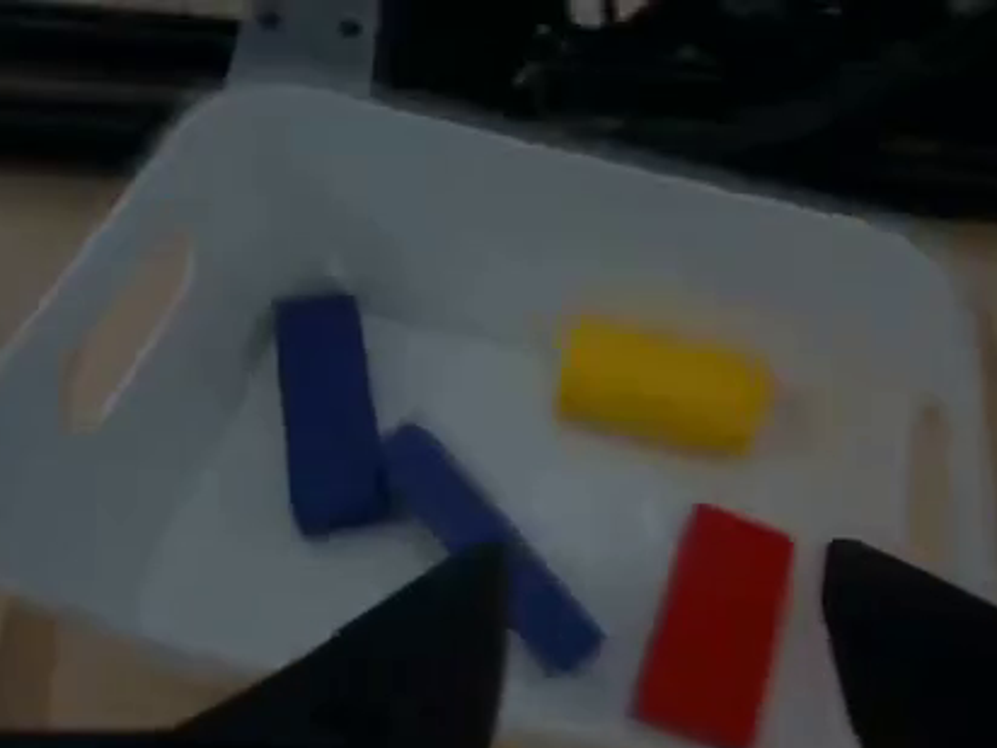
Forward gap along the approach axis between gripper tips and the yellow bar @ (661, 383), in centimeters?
12.5 centimeters
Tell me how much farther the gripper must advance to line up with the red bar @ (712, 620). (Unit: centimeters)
8.5 centimeters
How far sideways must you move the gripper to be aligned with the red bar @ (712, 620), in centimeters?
1.8 centimeters to the right
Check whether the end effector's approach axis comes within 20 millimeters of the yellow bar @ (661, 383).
Yes
